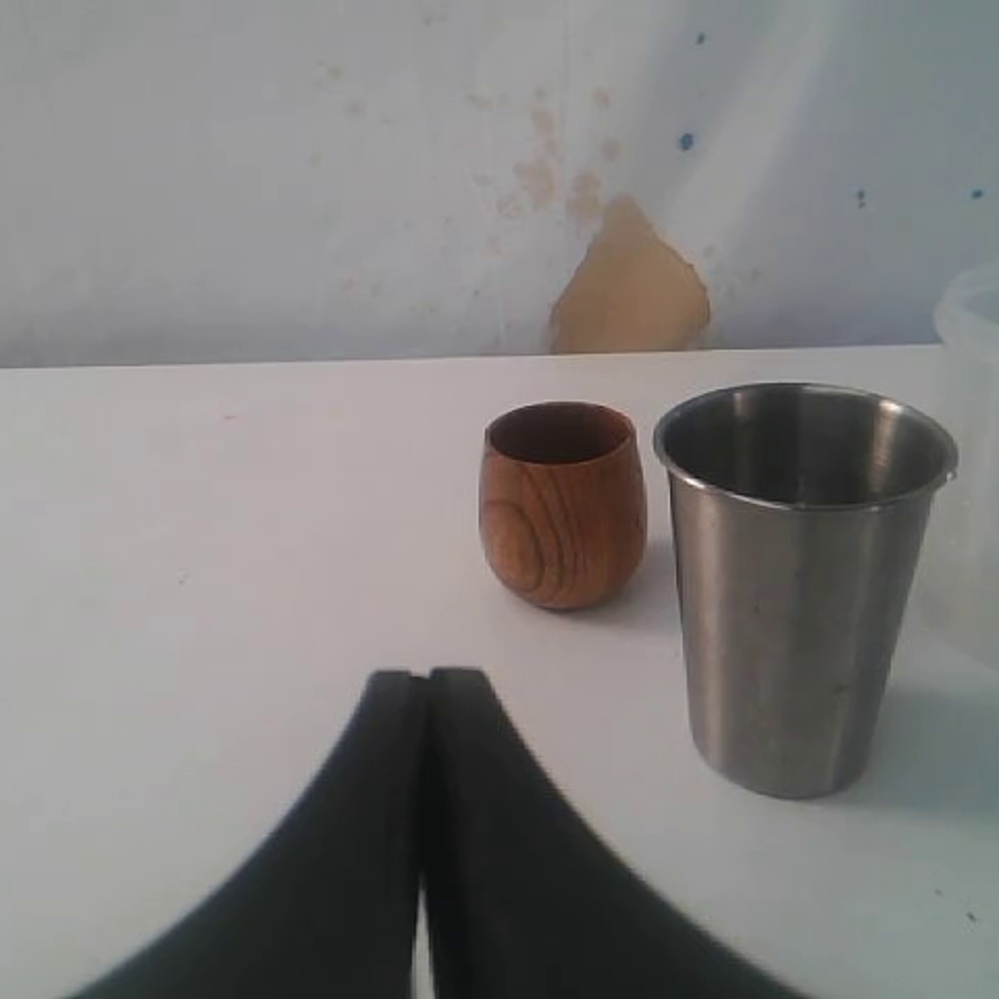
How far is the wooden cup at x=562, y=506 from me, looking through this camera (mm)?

421 mm.

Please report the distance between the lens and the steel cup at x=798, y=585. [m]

0.304 m.

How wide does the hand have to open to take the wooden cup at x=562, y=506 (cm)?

7.1 cm.

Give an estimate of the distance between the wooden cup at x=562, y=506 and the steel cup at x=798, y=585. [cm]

12.9 cm.

